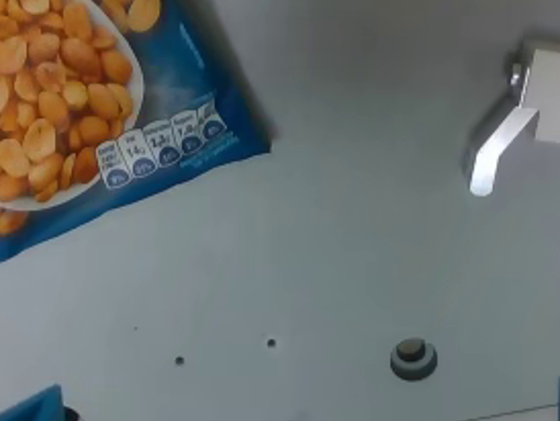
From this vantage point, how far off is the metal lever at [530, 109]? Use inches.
16.5 inches
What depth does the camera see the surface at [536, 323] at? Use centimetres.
46.4 centimetres
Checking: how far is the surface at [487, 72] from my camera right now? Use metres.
0.433 metres
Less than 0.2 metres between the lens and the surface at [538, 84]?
no
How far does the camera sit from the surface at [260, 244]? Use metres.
0.453 metres
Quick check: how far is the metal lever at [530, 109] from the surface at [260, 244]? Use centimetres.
10.8 centimetres
